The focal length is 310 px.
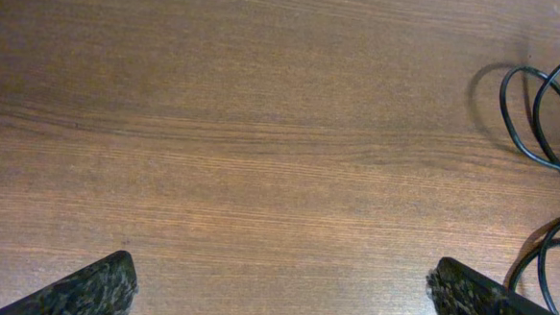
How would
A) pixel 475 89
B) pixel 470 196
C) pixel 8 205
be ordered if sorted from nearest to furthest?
1. pixel 8 205
2. pixel 470 196
3. pixel 475 89

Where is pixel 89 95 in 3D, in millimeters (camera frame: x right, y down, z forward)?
(-183, -60, 306)

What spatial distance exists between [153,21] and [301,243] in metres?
0.274

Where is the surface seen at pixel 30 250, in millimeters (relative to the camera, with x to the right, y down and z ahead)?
(-211, 79, 268)

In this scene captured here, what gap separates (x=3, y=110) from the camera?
295mm

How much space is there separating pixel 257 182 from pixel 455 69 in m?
0.261

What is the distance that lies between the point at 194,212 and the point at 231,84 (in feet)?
0.435

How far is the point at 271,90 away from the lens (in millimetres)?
324

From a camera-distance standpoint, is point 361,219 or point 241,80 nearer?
point 361,219

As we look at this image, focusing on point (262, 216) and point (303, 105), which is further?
point (303, 105)

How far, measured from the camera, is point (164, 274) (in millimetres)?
272

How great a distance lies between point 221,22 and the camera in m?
0.339

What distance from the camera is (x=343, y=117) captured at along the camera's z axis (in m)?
0.323

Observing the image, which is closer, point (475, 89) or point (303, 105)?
point (303, 105)

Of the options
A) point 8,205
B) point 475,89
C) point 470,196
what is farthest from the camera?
point 475,89

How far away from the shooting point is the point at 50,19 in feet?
1.058

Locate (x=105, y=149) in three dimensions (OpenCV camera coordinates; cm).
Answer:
(-16.2, -0.8, 29.5)

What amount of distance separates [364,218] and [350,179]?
1.59 inches

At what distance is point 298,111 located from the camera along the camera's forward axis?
321mm

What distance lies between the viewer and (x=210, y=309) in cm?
26.8

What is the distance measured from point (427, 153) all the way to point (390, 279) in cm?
13.5

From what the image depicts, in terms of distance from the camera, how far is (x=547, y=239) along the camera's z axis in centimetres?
30.3

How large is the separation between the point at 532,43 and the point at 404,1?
0.167 metres
